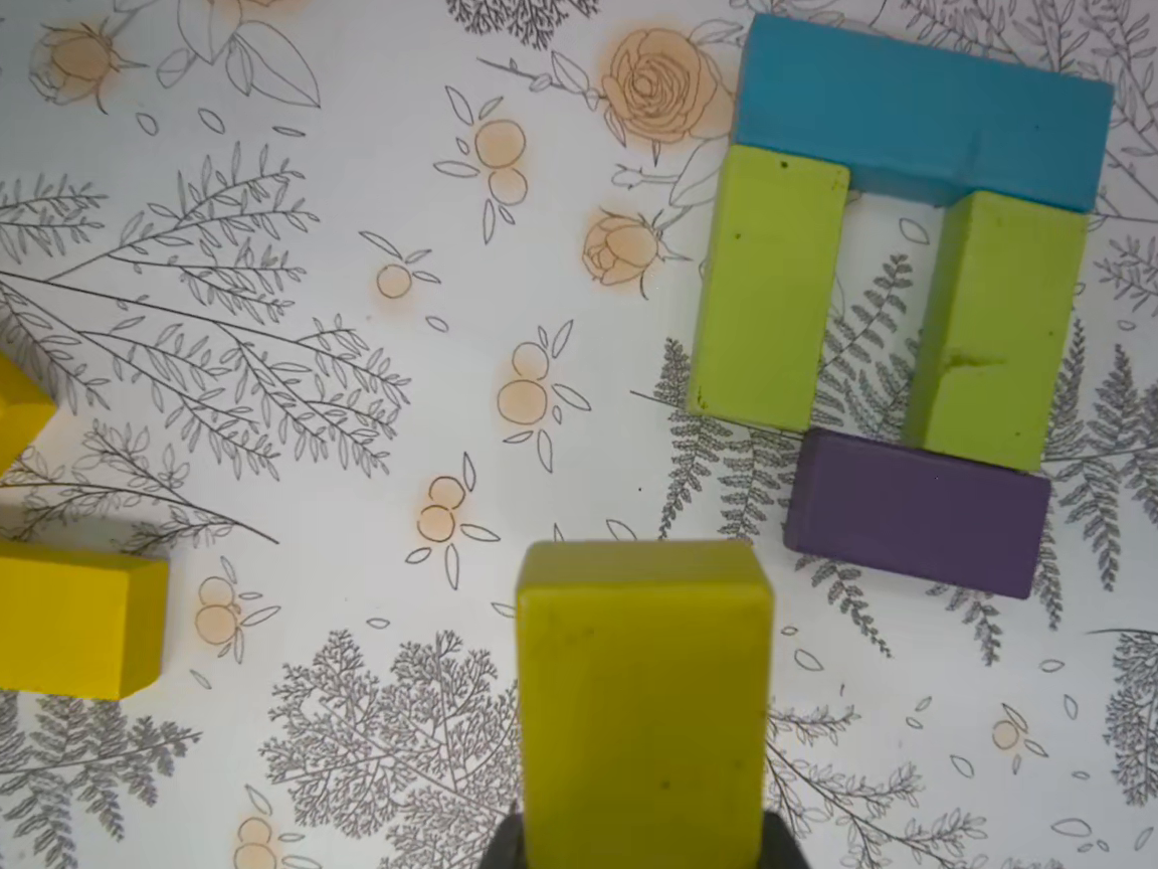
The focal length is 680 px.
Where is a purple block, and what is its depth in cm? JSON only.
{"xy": [917, 515], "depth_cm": 16.6}
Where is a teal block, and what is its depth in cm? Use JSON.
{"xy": [920, 123], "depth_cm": 16.1}
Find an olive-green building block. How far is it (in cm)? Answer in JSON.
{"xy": [643, 692], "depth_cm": 7.7}
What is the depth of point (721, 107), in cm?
17.3
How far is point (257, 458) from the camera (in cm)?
17.2
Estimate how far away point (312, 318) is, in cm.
17.1
